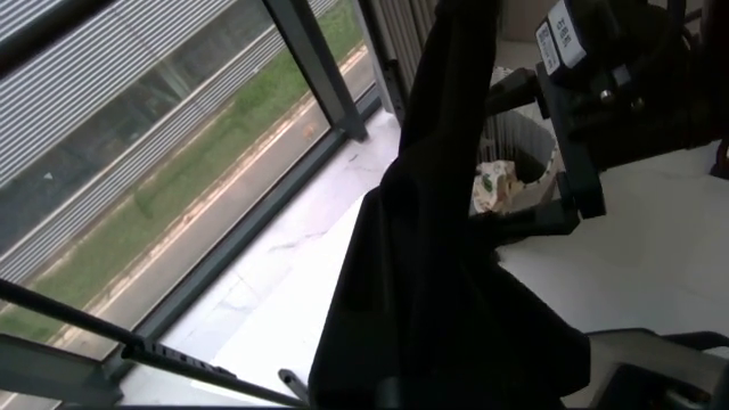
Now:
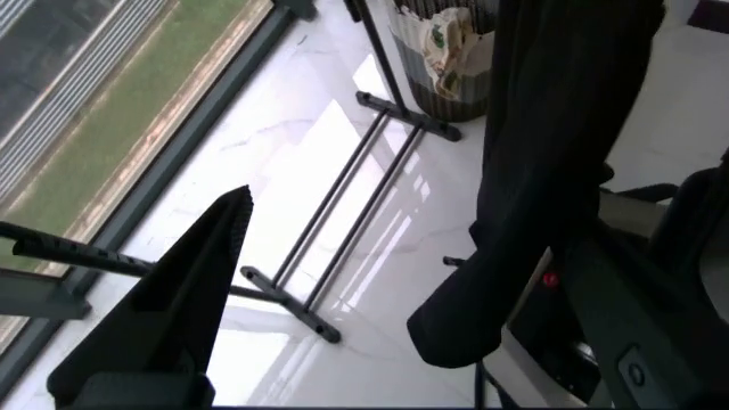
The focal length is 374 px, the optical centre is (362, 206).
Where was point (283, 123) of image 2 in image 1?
[327, 229]
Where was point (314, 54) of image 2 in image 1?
[362, 170]
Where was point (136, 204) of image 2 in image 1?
[184, 292]
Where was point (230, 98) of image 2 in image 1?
[282, 201]
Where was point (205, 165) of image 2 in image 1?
[252, 261]
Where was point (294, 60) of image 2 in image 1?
[344, 174]
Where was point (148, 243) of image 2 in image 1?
[190, 334]
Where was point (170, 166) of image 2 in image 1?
[220, 259]
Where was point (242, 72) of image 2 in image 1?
[295, 180]
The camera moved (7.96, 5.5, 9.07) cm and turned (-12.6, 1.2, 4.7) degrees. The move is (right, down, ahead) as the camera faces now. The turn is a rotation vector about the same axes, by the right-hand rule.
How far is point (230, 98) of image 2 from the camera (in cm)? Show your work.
Same point in image 1: (282, 201)
Lens distortion: small
With the camera's turn undone = (282, 201) rotated by (12.6, -1.2, -4.7) degrees = (268, 124)
Parallax in x = 268 − 230 = 38 px
Pixels from centre = 268 − 362 = -94 px
Depth = (focal length × move right − pixels from centre × move ahead) / parallax = (374 × 7.96 − (-94) × 9.07) / 38 = (2977.04 − (-852.58)) / 38 = 3829.62 / 38 = 100.8 cm
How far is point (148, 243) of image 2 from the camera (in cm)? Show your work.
Same point in image 1: (190, 334)
Lens distortion: small
With the camera's turn undone = (190, 334) rotated by (12.6, -1.2, -4.7) degrees = (197, 261)
Parallax in x = 197 − 148 = 49 px
Pixels from centre = 197 − 362 = -165 px
Depth = (focal length × move right − pixels from centre × move ahead) / parallax = (374 × 7.96 − (-165) × 9.07) / 49 = (2977.04 − (-1496.55)) / 49 = 4473.59 / 49 = 91.3 cm
